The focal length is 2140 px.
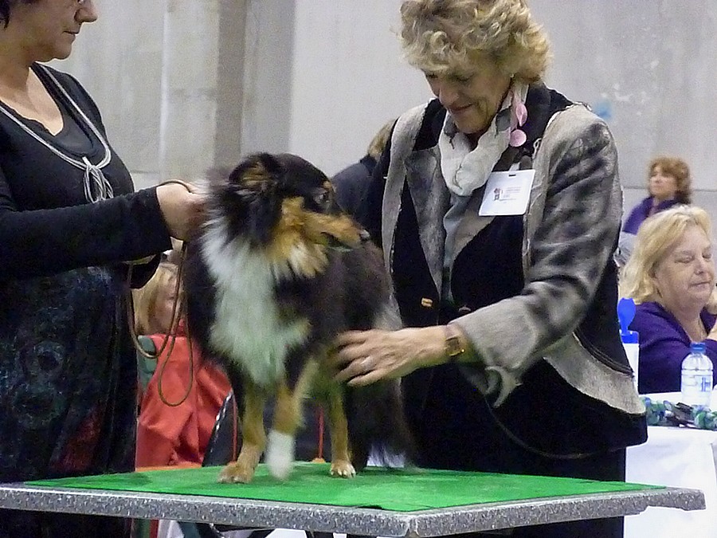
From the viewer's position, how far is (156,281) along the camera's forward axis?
6562 mm

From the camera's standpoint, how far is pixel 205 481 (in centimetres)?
325

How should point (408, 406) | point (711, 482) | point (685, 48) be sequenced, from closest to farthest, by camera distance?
1. point (408, 406)
2. point (711, 482)
3. point (685, 48)

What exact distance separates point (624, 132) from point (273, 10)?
2.29 metres

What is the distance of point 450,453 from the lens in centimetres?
373

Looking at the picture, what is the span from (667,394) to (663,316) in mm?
584

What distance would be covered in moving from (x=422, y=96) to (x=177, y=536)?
696 centimetres

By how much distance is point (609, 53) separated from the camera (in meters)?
12.3

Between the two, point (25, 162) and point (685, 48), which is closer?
point (25, 162)

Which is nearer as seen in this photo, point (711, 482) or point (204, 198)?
point (204, 198)

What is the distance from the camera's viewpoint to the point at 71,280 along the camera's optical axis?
139 inches

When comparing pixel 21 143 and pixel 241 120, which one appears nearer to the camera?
pixel 21 143

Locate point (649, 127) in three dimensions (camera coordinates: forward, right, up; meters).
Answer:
(12.36, 1.68, 0.81)

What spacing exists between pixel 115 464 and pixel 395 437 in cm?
51

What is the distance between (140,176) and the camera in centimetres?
1396

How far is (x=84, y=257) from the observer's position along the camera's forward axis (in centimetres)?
328

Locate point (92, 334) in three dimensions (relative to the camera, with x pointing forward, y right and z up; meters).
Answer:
(3.56, -0.44, -0.11)

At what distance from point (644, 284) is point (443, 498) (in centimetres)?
478

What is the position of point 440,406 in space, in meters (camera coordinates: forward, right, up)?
(3.72, 0.14, -0.24)

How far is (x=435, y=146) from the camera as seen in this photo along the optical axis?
150 inches

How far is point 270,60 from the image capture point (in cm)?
1308

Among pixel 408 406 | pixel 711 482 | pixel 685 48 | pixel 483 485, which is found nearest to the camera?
pixel 483 485

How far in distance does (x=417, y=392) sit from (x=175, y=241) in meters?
0.59
